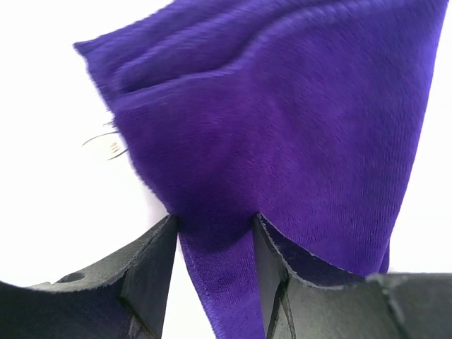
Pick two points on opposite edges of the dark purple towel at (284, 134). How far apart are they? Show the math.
True size ≈ 16.0 cm
Edges: (158, 196), (434, 62)
Size in pixels = sqrt((434 - 158)^2 + (196 - 62)^2) = 307 px
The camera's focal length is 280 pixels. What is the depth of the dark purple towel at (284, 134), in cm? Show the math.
Distance = focal length * true size / size in pixels = 280 * 16.0 / 307 = 14.6 cm
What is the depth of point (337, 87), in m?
0.141
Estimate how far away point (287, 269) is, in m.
0.077
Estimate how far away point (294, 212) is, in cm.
16.2
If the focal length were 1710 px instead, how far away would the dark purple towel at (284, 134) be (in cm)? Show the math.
Distance = focal length * true size / size in pixels = 1710 * 16.0 / 307 = 89.1 cm
